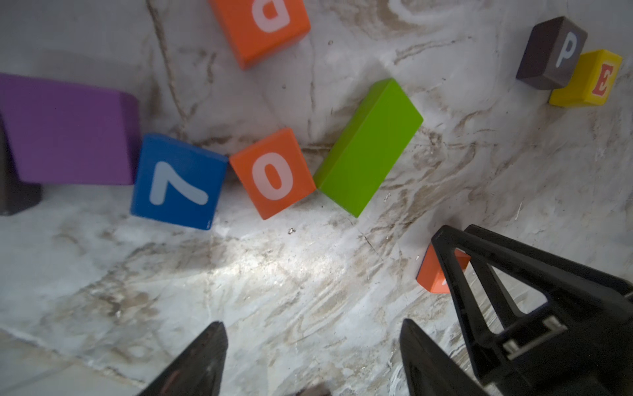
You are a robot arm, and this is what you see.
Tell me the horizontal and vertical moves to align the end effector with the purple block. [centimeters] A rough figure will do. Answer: left 8 centimetres, then up 8 centimetres
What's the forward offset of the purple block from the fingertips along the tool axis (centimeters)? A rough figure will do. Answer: roughly 1 centimetre
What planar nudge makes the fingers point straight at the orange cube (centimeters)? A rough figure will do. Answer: left 2 centimetres, then up 11 centimetres
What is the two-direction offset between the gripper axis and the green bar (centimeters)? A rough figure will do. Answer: right 3 centimetres, then up 6 centimetres
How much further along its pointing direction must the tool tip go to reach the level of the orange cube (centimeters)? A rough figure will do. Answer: roughly 4 centimetres
